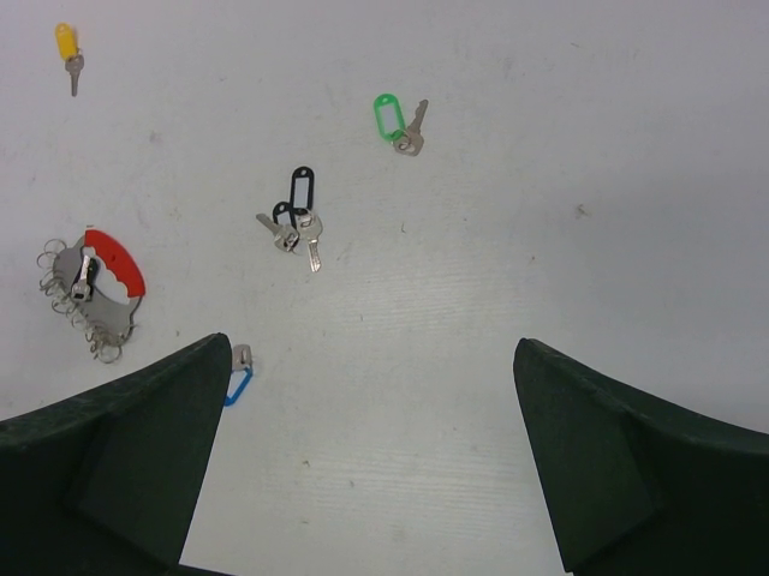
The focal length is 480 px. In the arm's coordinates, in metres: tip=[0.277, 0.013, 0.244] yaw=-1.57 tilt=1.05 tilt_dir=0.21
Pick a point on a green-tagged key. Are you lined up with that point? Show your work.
Green-tagged key: at (391, 125)
Spot straight below the gripper: (482, 351)
Offset right in the image: about -0.075 m
Offset up in the image: about 0.202 m
Image right, in the arm's axes = (cos(yaw), sin(yaw)) = (cos(-1.57), sin(-1.57)) = (0.001, -1.000)
Image up, in the arm's axes = (-sin(yaw), cos(yaw)) = (1.000, 0.001)
Move = offset right * image right + offset up * image up = -0.075 * (0.001, -1.000) + 0.202 * (1.000, 0.001) = (0.202, 0.075) m
Target = tip + move = (0.277, 0.013) + (0.202, 0.075) = (0.479, 0.088) m
Distance to move = sqrt(0.202^2 + 0.075^2) = 0.215 m
Lined up (within 0.02 m)? 0.215 >= 0.02, so no
